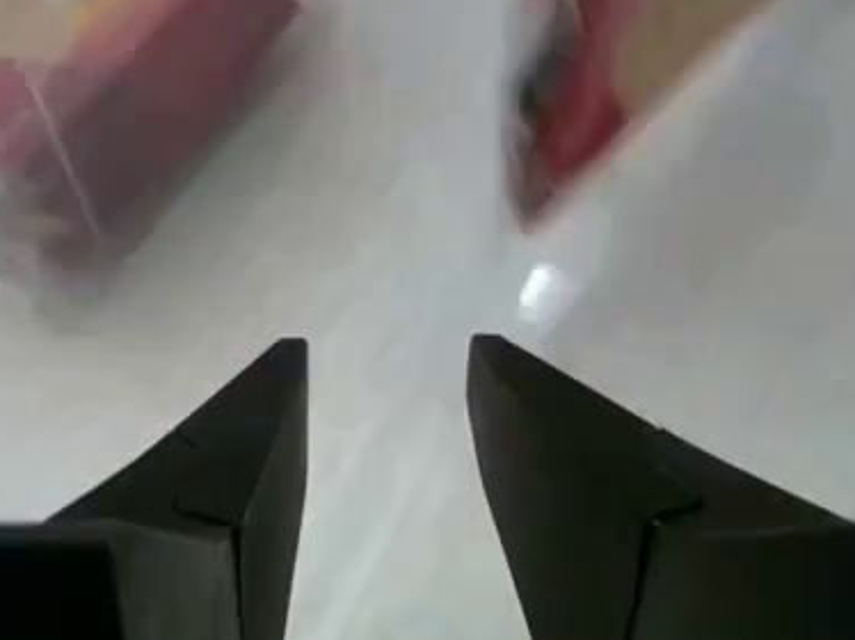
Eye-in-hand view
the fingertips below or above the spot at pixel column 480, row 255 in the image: below
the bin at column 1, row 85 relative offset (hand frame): left 9.8 cm, up 2.9 cm and forward 10.6 cm
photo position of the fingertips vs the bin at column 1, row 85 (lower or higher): lower
